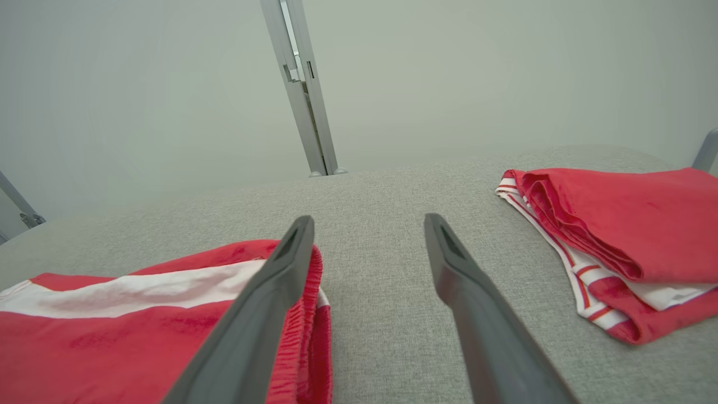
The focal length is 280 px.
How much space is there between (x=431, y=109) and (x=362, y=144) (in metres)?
0.183

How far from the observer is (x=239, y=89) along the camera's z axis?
641mm

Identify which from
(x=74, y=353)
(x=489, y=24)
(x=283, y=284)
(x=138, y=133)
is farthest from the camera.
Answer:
(x=138, y=133)

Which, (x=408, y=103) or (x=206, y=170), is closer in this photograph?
(x=408, y=103)

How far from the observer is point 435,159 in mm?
708

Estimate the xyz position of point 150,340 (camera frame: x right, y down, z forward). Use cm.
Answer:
(-15.0, 10.1, 19.5)

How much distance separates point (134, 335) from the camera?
0.200m

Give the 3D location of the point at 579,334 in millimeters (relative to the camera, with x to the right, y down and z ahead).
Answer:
(139, 84, 169)

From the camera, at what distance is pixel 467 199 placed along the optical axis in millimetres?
303

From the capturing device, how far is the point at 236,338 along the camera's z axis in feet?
0.202

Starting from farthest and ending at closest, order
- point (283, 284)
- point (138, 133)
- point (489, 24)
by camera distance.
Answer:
point (138, 133) > point (489, 24) > point (283, 284)

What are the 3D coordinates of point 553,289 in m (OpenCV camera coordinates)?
(0.141, 0.064, 0.197)

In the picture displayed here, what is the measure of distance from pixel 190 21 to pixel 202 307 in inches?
24.99

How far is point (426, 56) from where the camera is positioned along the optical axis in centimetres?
58.4

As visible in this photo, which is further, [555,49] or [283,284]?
[555,49]

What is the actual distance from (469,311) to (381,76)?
2.036ft

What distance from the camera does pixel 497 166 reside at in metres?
0.368

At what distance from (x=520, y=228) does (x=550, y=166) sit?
0.150 metres

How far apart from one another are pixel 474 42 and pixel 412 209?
464 millimetres

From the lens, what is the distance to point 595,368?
0.501 feet

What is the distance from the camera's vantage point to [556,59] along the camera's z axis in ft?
1.872

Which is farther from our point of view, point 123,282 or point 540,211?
point 540,211

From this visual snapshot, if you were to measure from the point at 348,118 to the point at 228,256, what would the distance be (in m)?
0.523
